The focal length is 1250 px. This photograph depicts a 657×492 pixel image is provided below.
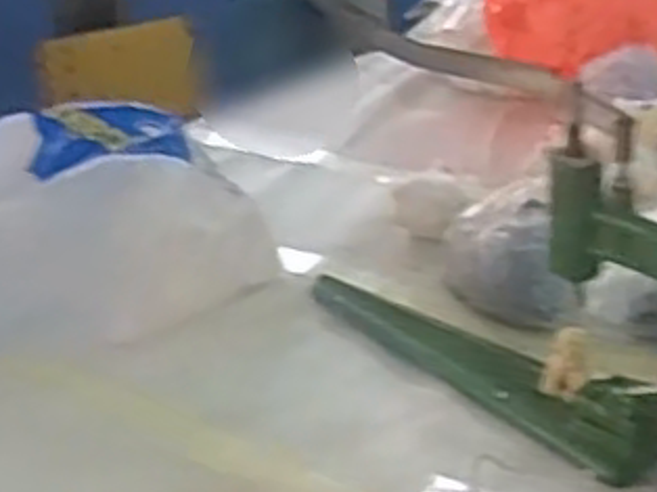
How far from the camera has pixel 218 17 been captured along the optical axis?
8.655ft

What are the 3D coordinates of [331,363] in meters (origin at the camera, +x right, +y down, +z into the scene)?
(0.002, 0.096, 1.027)

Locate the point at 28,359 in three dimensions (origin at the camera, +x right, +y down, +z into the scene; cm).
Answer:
(-25.4, 9.5, 105.0)

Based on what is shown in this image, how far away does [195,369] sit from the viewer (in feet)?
3.410

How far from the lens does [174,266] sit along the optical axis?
109.9cm

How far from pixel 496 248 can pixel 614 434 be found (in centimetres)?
24.4

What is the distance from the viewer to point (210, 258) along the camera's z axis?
3.676 ft

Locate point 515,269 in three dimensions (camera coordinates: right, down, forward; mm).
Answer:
(156, 19, 1046)

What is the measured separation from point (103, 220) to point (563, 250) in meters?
0.406

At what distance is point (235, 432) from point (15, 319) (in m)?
0.233

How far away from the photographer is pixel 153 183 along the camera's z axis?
1096 millimetres

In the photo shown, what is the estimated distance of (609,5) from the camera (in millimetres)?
1403

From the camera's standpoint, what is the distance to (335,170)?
141.8 cm

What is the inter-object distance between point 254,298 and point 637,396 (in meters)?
0.383

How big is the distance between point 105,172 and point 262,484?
33.4 centimetres

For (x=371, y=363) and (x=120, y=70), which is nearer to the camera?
(x=371, y=363)

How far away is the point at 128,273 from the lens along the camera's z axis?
3.545 feet

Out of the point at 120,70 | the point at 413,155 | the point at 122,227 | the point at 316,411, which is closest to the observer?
the point at 316,411

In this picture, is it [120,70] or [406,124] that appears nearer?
[406,124]

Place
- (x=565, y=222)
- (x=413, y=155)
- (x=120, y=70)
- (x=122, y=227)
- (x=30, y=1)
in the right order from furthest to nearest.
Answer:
(x=30, y=1)
(x=120, y=70)
(x=413, y=155)
(x=122, y=227)
(x=565, y=222)

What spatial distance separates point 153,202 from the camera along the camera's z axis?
109.4 centimetres

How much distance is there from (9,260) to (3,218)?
0.120 feet

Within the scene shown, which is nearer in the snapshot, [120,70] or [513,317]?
[513,317]
